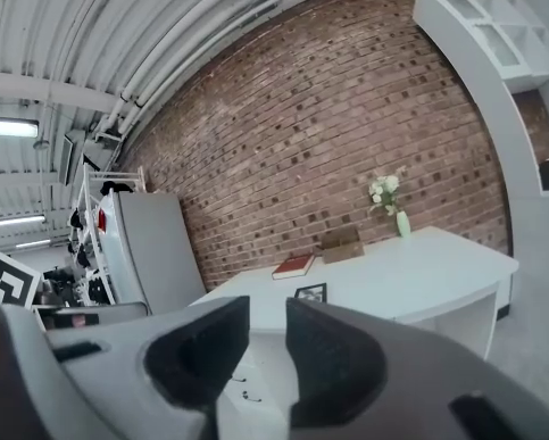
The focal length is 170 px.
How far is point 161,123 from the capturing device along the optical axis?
1383mm

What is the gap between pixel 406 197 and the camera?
752 mm

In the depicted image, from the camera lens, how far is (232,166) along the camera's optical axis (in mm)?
1116

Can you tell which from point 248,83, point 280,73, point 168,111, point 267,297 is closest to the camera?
point 267,297

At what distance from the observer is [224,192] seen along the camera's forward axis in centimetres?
116.6

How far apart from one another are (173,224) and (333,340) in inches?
54.12

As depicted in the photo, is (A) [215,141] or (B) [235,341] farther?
(A) [215,141]

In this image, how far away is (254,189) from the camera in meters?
1.074

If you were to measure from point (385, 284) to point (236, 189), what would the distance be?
0.980 metres

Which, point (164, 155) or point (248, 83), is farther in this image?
point (164, 155)

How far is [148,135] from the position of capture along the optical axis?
58.83 inches

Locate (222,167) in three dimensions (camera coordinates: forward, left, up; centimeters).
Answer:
(114.9, 37.0, 37.1)

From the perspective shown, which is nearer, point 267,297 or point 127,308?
point 127,308

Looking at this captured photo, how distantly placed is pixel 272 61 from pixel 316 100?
0.464 meters

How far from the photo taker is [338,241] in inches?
33.79

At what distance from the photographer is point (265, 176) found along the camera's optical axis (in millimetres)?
1036

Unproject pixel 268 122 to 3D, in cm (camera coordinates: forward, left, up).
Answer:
(98.1, 3.3, 61.3)

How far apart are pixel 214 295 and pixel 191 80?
175.9 centimetres

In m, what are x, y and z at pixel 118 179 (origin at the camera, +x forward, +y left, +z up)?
(1.331, 1.570, 0.407)

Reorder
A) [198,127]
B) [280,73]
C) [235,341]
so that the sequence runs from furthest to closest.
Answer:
1. [198,127]
2. [280,73]
3. [235,341]

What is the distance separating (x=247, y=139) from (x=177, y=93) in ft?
3.355

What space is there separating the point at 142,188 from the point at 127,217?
75.7 centimetres

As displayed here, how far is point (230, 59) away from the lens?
1022 millimetres
